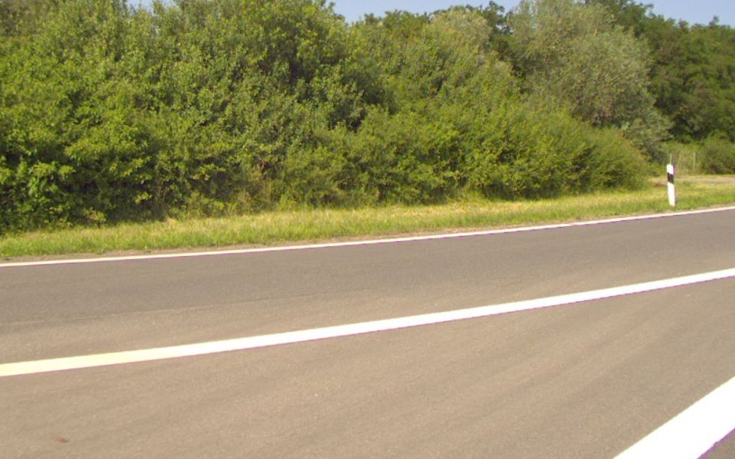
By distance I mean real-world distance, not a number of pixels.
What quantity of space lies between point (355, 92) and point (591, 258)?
11669 mm

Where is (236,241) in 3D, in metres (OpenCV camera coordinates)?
(-2.13, 0.21, 12.02)

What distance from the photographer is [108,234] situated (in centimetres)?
1215

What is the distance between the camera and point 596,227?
48.5 feet

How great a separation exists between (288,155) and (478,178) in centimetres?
709

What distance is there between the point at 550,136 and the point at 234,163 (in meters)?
12.2

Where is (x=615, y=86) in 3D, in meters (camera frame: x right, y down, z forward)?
(15.25, -8.81, 49.98)

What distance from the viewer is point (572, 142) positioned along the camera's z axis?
2799 cm

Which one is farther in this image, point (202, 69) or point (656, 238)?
point (202, 69)

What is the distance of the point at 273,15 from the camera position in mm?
20162

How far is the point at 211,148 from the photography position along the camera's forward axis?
54.1 feet

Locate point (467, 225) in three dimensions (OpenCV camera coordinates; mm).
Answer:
(1868, -102, 15047)

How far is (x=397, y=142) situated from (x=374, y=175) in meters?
1.33

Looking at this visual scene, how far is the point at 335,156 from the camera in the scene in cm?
1971

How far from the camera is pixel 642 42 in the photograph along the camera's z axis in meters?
53.4

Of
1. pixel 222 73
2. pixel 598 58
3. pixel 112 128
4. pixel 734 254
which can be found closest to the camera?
pixel 734 254

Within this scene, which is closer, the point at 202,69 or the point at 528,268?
the point at 528,268

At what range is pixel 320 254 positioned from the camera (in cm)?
1092

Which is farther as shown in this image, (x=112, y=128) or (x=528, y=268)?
(x=112, y=128)

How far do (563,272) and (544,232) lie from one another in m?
4.44

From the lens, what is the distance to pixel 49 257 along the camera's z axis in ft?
33.2

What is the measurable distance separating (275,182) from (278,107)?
2.53m

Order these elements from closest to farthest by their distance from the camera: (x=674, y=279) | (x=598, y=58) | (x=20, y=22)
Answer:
(x=674, y=279)
(x=20, y=22)
(x=598, y=58)
